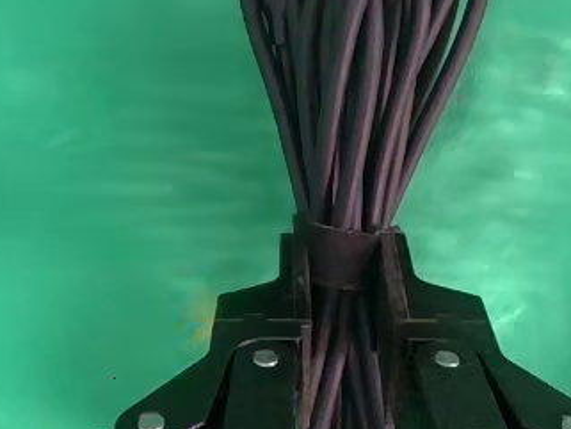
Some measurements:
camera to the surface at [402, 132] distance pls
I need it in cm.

15.3 cm

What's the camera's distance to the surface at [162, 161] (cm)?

21.9 cm

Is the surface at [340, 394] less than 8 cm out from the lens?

no

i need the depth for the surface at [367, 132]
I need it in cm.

15.0 cm

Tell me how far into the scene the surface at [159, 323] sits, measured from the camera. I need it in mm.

224 mm

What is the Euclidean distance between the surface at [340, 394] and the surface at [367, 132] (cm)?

5.5 cm

